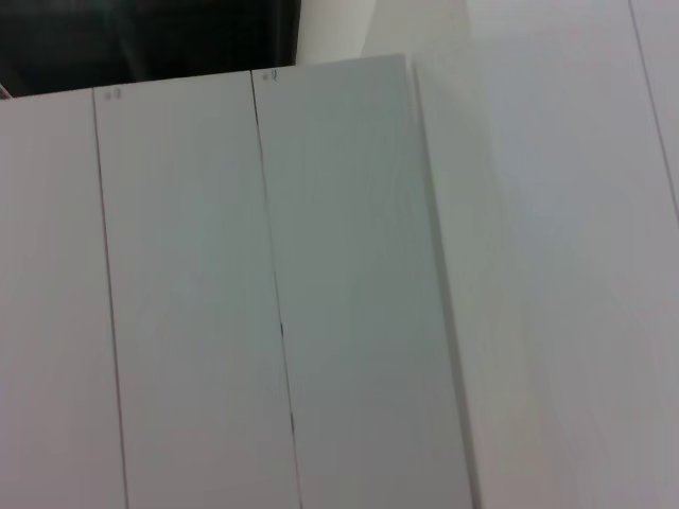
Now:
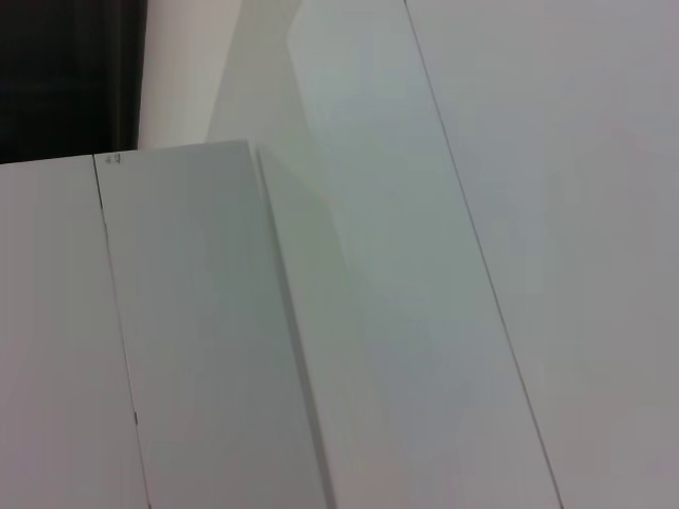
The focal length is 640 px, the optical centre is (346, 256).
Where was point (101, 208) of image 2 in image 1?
[257, 126]
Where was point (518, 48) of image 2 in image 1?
out of view
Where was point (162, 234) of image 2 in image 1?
[314, 155]
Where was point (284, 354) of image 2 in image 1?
[429, 285]
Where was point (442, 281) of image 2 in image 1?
[620, 227]
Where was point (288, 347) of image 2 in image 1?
[433, 278]
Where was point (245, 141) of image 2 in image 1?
[402, 57]
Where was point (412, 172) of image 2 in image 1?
[594, 96]
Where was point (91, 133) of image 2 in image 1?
[254, 47]
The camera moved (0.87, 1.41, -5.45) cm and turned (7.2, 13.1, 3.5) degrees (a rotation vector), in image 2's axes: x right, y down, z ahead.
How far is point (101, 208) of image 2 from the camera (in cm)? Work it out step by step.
Same point in image 1: (257, 126)
Lens distortion: small
With the camera's turn undone = (257, 126) rotated by (-7.2, -13.1, -3.5) degrees = (97, 213)
Parallax in y = 213 - 208 = 5 px, too small to triangulate
Depth by eye ~ 134.4 cm
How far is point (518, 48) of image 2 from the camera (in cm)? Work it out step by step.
Same point in image 1: out of view, so can't triangulate
Depth by eye ~ 59.5 cm
